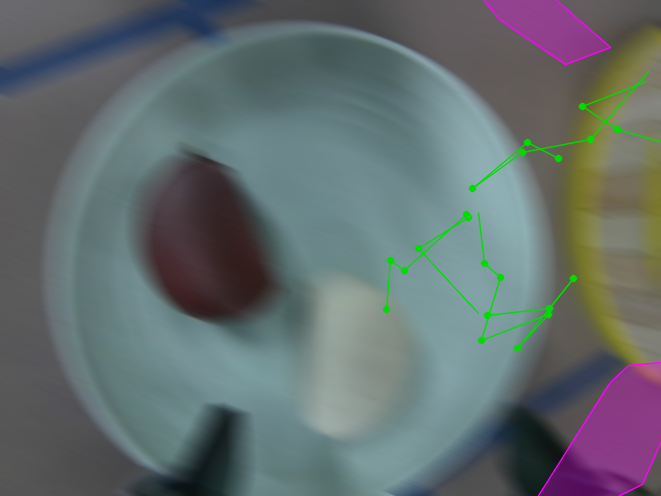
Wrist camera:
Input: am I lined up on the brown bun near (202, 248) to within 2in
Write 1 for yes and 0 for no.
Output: 0
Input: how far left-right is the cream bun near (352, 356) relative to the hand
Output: Left by 0.2in.
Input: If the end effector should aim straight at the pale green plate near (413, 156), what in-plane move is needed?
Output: Right by 1.0in, then up by 3.7in.
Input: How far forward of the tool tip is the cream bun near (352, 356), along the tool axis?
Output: Around 1.0in.
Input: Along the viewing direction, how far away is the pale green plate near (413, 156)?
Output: Around 8.6in.
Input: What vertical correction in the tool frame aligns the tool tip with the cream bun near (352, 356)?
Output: Up by 0.6in.
